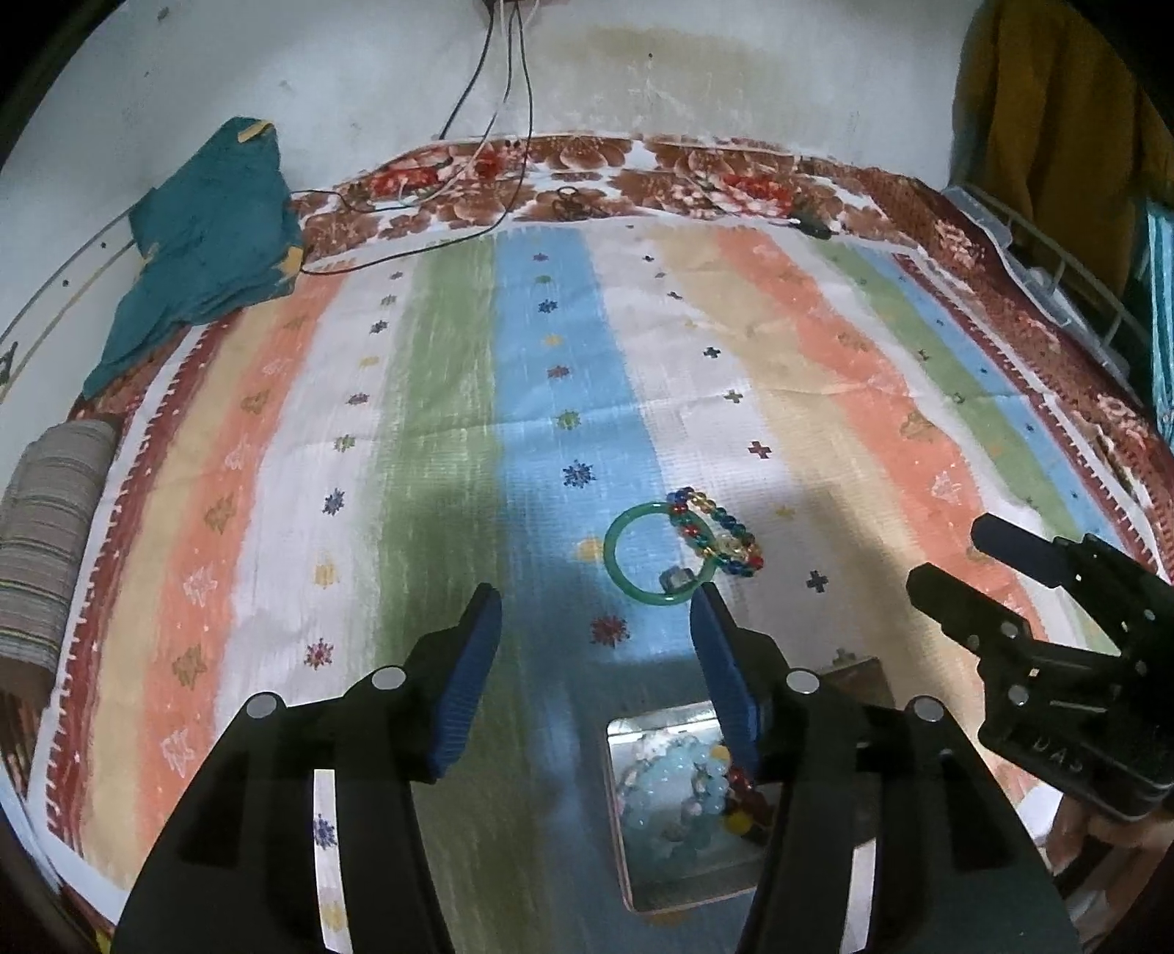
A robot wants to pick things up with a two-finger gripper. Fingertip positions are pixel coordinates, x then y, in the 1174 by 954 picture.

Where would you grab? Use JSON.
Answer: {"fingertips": [[611, 699], [635, 758]]}

